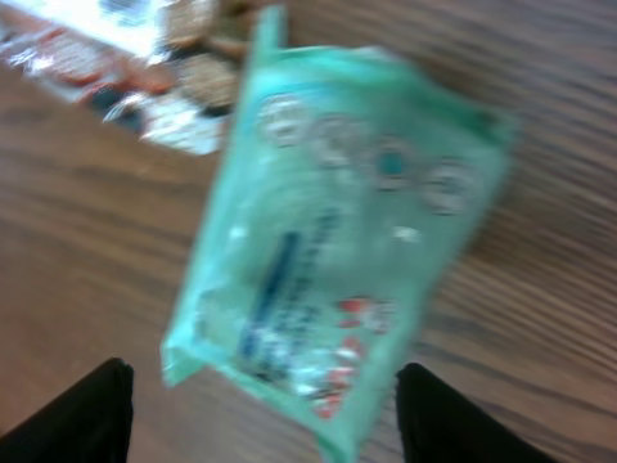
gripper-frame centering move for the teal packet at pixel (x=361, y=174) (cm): 2.2 right; 4.0 up
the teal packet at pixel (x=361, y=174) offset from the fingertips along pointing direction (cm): 3.2
